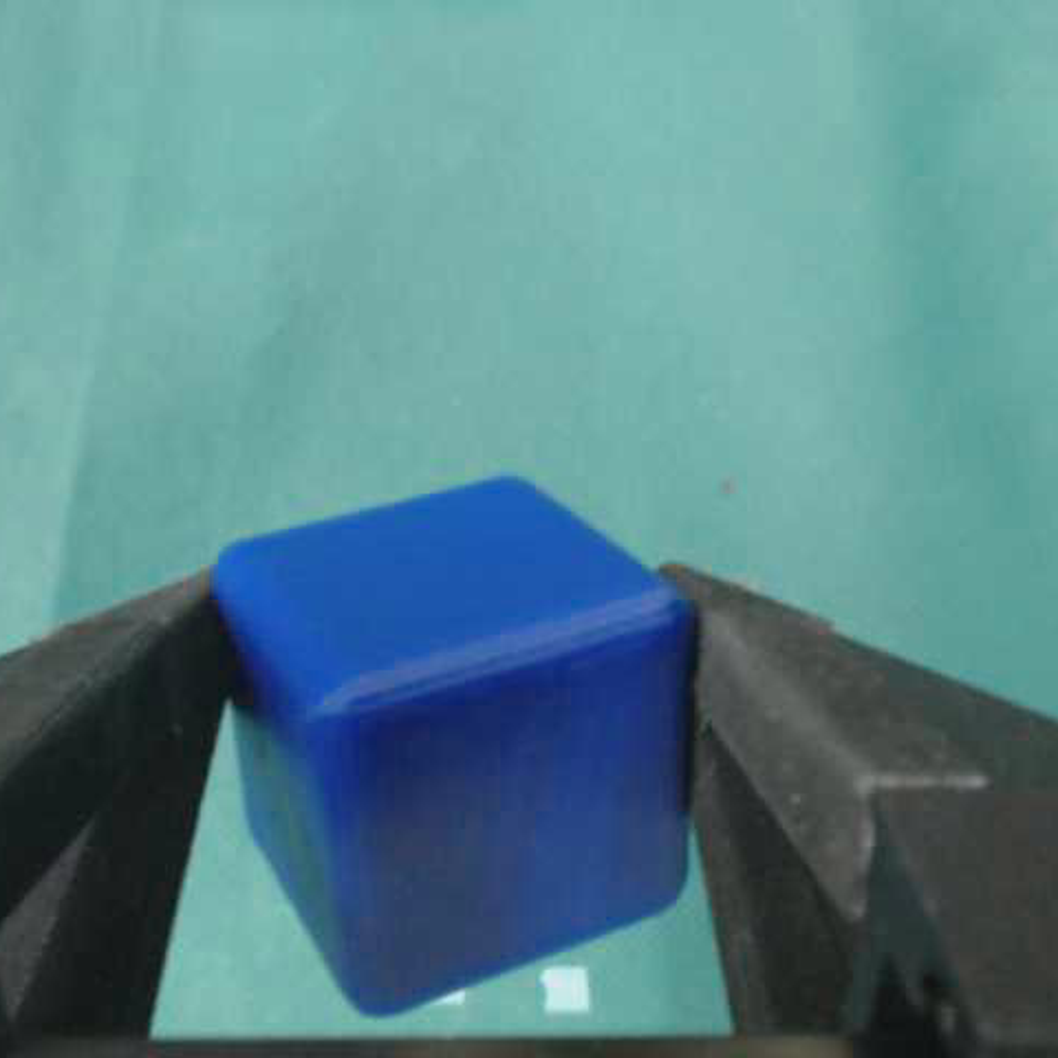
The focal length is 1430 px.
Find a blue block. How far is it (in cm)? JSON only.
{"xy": [452, 739], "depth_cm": 12.7}
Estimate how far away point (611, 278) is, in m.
0.283
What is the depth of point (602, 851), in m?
0.141
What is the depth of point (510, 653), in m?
0.128
